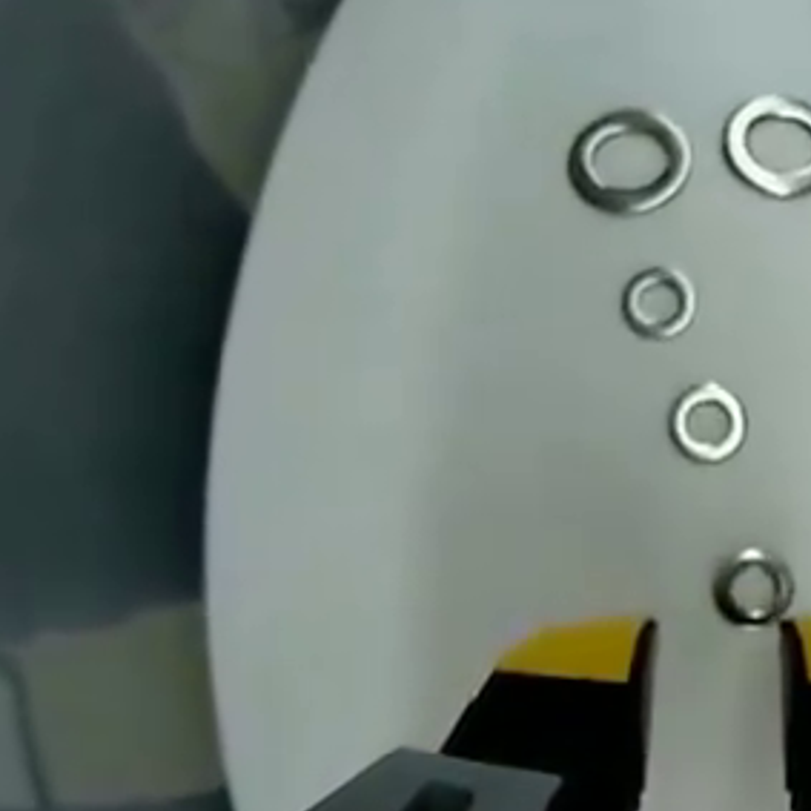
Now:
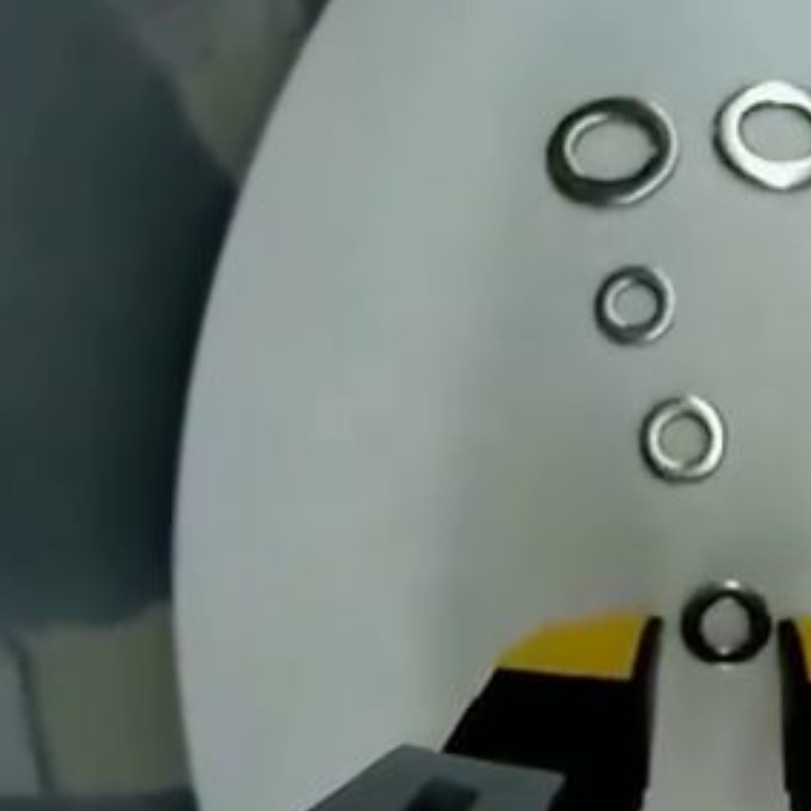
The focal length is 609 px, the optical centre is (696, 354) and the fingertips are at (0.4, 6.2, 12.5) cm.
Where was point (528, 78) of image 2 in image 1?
[536, 93]
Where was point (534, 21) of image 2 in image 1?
[542, 36]
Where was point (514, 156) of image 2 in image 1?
[533, 167]
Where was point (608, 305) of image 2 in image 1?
[633, 303]
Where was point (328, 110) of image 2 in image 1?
[342, 119]
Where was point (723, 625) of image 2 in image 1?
[752, 590]
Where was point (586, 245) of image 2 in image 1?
[608, 248]
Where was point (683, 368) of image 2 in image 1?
[704, 359]
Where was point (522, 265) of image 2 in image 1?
[546, 271]
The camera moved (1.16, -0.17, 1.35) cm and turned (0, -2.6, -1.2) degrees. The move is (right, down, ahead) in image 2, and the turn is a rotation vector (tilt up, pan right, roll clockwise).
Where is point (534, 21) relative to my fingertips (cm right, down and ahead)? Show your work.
In image 1: (542, 36)
Lens distortion: too large to triangulate
Depth ≈ 16.9 cm
Right of the camera ≈ -5.2 cm
Down from the camera ≈ -10.6 cm
Offset = (right, down, depth) - fingertips = (-5.2, -10.6, 16.9) - (0.4, 6.2, 12.5) = (-5.6, -16.8, 4.4) cm
If I closed now, would that point be between the fingertips? no
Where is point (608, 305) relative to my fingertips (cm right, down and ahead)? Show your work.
In image 1: (633, 303)
Lens distortion: small
With the camera's turn undone = (633, 303) rotated by (0, 2.6, 1.2) degrees = (662, 302)
Parallax in x = 662 - 608 = 54 px
Pixels from centre = 662 - 696 = -34 px
Depth = (focal length * move right - pixels from centre * move ahead) / parallax = (609 * 1.16 - (-34) * 1.35) / 54 = (706.44 - (-45.9)) / 54 = 752.34 / 54 = 13.9 cm
Right of the camera = (x - centre x) * depth / focal length = (608 - 696) * 13.9 / 609 = -2.0 cm
Down from the camera = (y - centre y) * depth / focal length = (305 - 354) * 13.9 / 609 = -1.1 cm
Offset = (right, down, depth) - fingertips = (-2.0, -1.1, 13.9) - (0.4, 6.2, 12.5) = (-2.4, -7.3, 1.4) cm
If I closed now, would that point be between the fingertips? no
